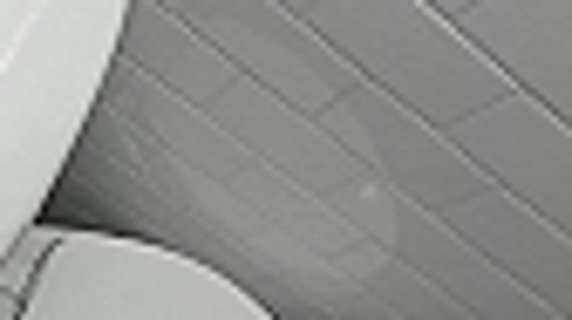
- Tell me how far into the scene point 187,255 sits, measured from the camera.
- 77.7 cm
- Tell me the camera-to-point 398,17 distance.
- 46.9 cm
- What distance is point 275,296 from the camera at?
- 79.0 cm
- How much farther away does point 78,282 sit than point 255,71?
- 8.8 cm
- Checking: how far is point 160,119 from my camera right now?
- 61.2 cm
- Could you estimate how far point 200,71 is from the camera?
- 55.4 cm
